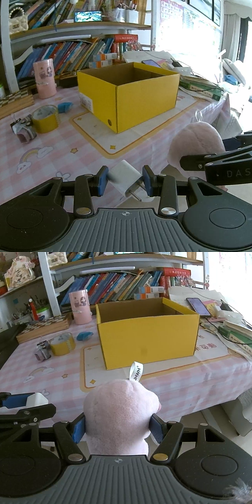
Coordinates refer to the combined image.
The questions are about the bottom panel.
Q1. I want the depth gap: how far behind the pink plush toy at (121,415) is the pink checked table at (61,376)? Answer in metres.
A1. 0.235 m

Q2. Work out how far the spot at pixel (30,305) is from the camera's viewpoint. Answer in metres.
A2. 0.606 m

Q3. How far is it from the spot at pixel (47,405) over to the spot at pixel (56,387)? Answer in metres.
A3. 0.177 m

Q4. What's the distance from my viewpoint to the spot at pixel (133,271)? Answer in metres.
A4. 0.709 m

Q5. How much extra distance from the camera does the phone at (198,306) have compared with the spot at pixel (159,357)? Answer in metres.
A5. 0.219 m

Q6. The open yellow cardboard box at (148,337) vs the spot at pixel (55,358), which is nearer the lens?
A6. The open yellow cardboard box at (148,337)

Q7. closer to camera: the spot at pixel (47,405) or the spot at pixel (56,387)?
A7. The spot at pixel (47,405)

Q8. What's the depth of the spot at pixel (15,347) in this frame? Answer in metres.
A8. 0.554 m

